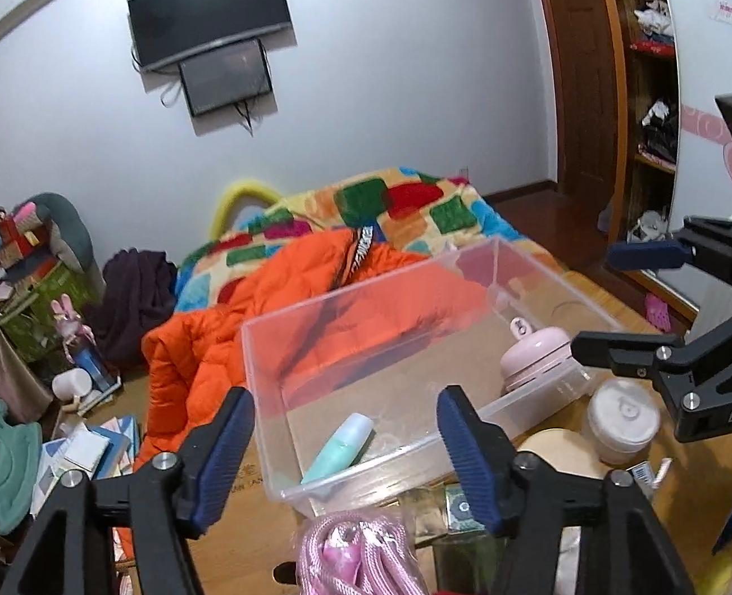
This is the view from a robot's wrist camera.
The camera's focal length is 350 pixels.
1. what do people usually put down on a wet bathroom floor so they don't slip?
a bath mat
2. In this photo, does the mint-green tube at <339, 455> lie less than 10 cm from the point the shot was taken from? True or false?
false
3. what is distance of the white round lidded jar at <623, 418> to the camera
18.8 cm
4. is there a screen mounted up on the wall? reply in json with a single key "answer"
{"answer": "yes"}
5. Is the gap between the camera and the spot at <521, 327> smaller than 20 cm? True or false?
false
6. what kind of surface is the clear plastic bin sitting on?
a wooden tabletop
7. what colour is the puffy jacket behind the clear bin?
the puffy jacket is bright orange.
